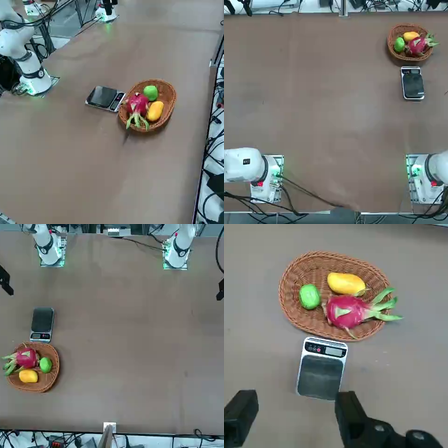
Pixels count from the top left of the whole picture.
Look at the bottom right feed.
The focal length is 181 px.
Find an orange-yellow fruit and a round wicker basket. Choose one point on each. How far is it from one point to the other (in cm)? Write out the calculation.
Orange-yellow fruit: at (346, 283), depth ≈ 53.5 cm
Round wicker basket: at (294, 277), depth ≈ 57.7 cm
Difference in the image plane ≈ 15.9 cm
Depth difference = 57.7 - 53.5 = 4.2 cm
Distance = √(difference in the image plane² + depth difference²) = √(15.9² + 4.2²) = 16.4 cm
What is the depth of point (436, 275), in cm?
58.7
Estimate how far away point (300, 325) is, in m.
0.555
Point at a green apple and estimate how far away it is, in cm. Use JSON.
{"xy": [310, 296], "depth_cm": 52.5}
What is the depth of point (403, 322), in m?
0.603
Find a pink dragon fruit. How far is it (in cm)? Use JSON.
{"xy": [346, 311], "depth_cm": 47.5}
